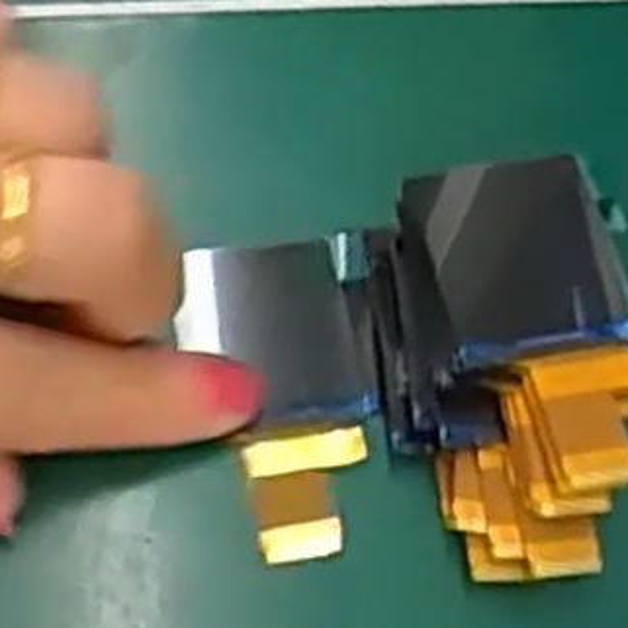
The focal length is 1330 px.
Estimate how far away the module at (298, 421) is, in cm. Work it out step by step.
Opposite edges: (222, 246), (342, 550)
Real span ≈ 5.2 cm
Span in the image = √((342 - 222)² + (550 - 246)²) = 327 px
Depth = focal length × real span / span in the image = 1330 × 5.2 / 327 = 21.1 cm
